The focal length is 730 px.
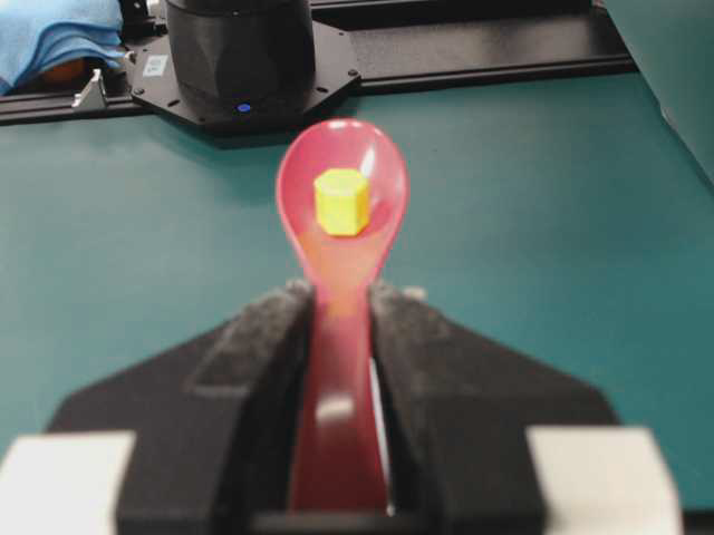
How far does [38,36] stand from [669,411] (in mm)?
576

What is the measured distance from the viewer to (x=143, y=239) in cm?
52.5

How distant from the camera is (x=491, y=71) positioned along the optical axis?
66.6cm

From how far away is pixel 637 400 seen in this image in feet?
1.344

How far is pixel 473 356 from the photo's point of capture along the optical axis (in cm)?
10.9

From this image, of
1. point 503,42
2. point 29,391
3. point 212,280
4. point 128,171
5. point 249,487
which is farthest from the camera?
point 503,42

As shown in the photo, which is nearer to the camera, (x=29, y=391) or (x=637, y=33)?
(x=29, y=391)

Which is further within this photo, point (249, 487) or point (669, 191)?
point (669, 191)

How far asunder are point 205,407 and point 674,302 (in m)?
0.443

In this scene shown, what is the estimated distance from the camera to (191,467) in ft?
0.249

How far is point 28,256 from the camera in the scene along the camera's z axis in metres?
0.515

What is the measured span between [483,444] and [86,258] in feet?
1.561

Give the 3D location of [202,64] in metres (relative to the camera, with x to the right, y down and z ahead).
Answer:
(-0.120, -0.172, 0.580)

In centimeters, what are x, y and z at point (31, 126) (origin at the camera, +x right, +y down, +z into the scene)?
(-28.3, -13.4, 63.8)

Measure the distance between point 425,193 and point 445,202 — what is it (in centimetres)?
1.8

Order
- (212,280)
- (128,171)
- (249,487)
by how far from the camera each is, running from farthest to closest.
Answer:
(128,171), (212,280), (249,487)

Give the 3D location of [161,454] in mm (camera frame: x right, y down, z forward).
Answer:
(-20, 18, 76)

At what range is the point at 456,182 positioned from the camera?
56.2 cm

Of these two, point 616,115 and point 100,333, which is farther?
point 616,115

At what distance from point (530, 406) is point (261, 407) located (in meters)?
0.034

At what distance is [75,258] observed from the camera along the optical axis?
0.512m

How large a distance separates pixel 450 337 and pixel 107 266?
43.1 centimetres

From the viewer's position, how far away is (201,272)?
1.634ft
